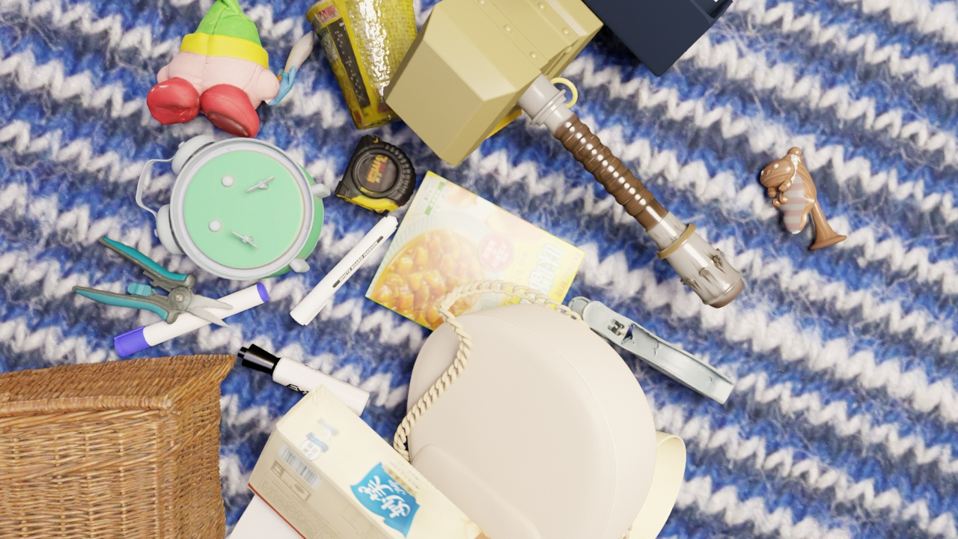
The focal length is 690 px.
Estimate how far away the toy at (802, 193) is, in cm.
65.7
